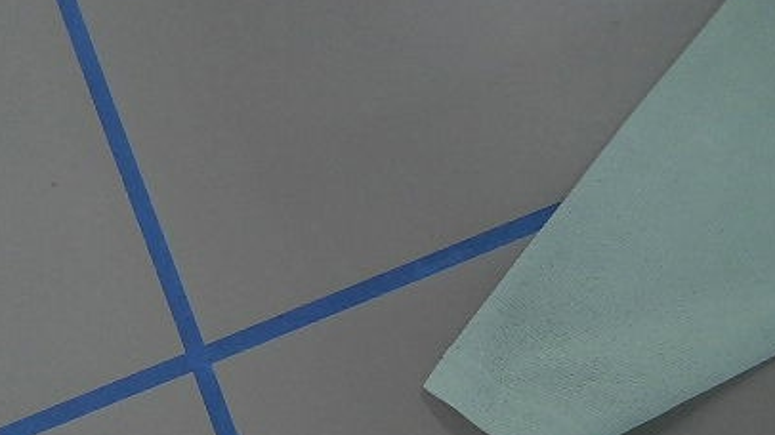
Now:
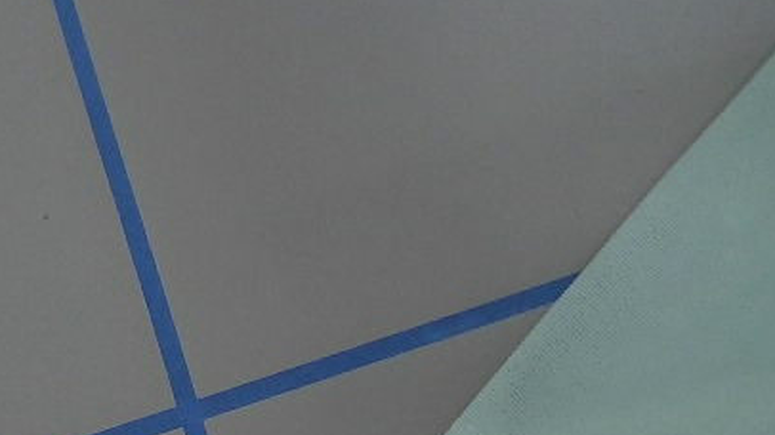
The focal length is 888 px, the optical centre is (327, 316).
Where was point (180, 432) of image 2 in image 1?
[190, 376]
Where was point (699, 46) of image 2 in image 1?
out of view
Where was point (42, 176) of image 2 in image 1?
[48, 146]
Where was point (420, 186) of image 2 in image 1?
[404, 129]
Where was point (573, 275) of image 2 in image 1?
[555, 205]
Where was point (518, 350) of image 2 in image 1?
[505, 278]
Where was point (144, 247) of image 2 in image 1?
[146, 205]
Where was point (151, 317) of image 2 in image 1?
[157, 271]
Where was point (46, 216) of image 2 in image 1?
[54, 183]
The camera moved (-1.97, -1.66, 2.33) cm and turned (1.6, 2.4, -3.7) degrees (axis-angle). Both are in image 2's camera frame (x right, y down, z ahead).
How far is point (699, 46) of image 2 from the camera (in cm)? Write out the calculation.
Same point in image 1: out of view, so can't triangulate
Estimated depth ≈ 44.0 cm
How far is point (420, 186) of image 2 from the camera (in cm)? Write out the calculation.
Same point in image 1: (404, 129)
Lens distortion: small
Corrected for the turn = (404, 129) rotated by (-1.6, -2.4, 3.7) degrees = (377, 159)
Parallax in x = 377 - 420 = -43 px
Pixels from centre = 377 - 327 = 50 px
Depth = (focal length × move right - pixels from centre × move ahead) / parallax = (888 × (-1.97) - 50 × 2.33) / (-43) = (-1749.36 - 116.5) / (-43) = -1865.86 / (-43) = 43.4 cm
